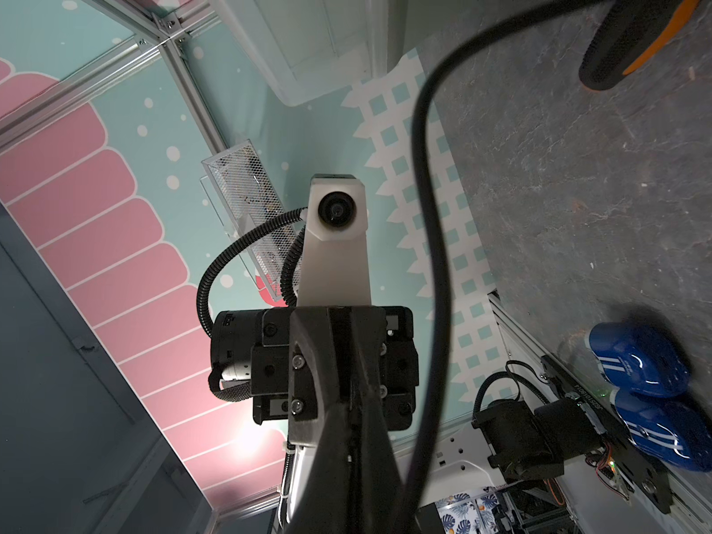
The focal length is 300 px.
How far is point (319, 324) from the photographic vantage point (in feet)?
0.531

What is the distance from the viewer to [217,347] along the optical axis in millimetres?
248

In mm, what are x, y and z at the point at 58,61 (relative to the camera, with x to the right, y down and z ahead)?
(-539, -347, 519)

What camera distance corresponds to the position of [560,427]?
1.317 ft

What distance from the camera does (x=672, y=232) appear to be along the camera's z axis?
0.659 feet

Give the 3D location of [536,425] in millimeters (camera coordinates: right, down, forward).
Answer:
(243, 199, 413)

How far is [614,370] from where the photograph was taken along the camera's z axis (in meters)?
0.271

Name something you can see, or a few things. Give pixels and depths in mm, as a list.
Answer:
- electric shaver (633, 41): 146 mm

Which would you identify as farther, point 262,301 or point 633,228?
point 262,301

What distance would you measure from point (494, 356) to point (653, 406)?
51.8 cm

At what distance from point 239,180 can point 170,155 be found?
0.855ft

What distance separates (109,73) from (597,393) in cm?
95.8

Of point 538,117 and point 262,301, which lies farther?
point 262,301

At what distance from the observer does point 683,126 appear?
167 millimetres

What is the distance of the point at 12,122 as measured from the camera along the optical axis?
1.931 ft

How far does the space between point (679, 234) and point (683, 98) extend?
81mm

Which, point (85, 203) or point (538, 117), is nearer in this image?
point (538, 117)

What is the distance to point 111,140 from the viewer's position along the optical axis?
0.622 m
